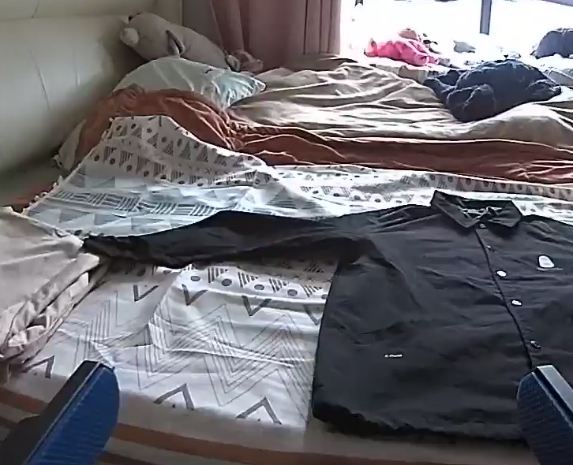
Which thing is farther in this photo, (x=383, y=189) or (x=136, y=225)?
(x=383, y=189)

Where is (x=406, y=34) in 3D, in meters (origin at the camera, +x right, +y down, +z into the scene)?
(0.551, -0.924, 2.075)

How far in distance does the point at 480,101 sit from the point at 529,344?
112.7 centimetres

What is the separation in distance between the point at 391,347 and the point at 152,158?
0.772m

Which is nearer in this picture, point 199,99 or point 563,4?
point 199,99

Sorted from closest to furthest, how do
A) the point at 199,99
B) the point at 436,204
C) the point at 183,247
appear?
1. the point at 183,247
2. the point at 436,204
3. the point at 199,99

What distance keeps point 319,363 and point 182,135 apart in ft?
2.575

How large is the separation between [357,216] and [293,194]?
0.473 ft

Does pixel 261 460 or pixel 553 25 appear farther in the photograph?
pixel 553 25

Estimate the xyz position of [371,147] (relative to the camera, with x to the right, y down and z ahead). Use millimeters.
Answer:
(215, -217, 1214)

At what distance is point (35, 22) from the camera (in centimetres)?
109.2

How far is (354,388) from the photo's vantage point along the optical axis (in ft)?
1.411

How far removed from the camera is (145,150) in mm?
1080

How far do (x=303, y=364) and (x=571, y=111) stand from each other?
136.3 centimetres

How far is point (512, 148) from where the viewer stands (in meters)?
1.220

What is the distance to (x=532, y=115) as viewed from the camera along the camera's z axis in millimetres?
1298

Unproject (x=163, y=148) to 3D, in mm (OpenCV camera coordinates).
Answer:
(-286, -194, 1091)

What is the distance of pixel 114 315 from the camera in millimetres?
555

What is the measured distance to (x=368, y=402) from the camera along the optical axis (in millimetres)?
411

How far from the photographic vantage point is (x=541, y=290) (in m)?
0.612

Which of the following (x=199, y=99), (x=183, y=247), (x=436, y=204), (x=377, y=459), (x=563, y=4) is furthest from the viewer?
(x=563, y=4)

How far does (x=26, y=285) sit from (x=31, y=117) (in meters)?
0.689

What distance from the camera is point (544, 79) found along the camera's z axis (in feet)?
4.985
